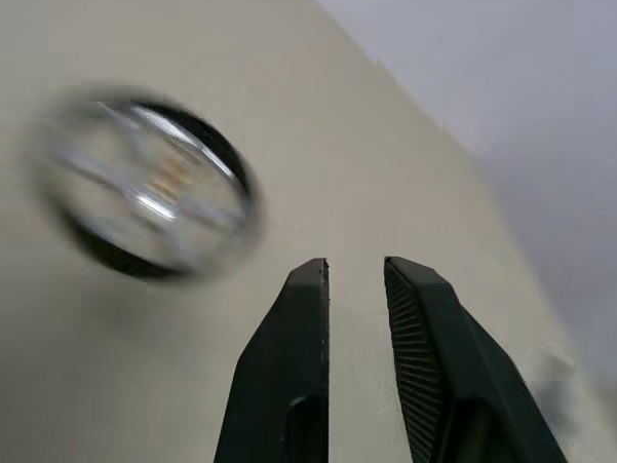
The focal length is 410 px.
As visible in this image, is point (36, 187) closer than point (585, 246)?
Yes

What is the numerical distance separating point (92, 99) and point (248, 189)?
0.09 metres

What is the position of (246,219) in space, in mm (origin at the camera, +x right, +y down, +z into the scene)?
(-34, -7, 225)

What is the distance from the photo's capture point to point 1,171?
0.446ft

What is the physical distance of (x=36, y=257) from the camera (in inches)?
5.16

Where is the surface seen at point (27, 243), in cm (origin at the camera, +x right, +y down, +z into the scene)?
(-9.3, 0.4, 13.1)

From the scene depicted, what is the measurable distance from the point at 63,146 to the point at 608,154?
3.149 feet

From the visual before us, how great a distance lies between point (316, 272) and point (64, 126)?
5.48 inches

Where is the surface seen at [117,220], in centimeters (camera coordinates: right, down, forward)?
(-7.8, -0.5, 16.3)

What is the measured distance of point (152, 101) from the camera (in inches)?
8.38

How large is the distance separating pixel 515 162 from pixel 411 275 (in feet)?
2.88

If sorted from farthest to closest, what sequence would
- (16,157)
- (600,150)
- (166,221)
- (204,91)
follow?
(600,150), (204,91), (166,221), (16,157)

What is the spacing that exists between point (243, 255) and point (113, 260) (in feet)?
0.23

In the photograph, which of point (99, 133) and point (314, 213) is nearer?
point (99, 133)

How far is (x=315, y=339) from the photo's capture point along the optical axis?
0.214ft

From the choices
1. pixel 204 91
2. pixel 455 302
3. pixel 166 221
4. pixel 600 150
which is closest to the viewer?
pixel 455 302

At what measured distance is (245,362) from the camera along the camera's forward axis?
6.5cm

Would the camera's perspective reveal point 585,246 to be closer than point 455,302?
No

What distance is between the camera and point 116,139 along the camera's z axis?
184 millimetres

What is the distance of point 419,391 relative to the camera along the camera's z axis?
6.8 centimetres

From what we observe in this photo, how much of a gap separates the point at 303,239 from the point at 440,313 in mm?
185

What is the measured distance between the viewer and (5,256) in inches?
4.89

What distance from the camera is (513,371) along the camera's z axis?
0.06 metres
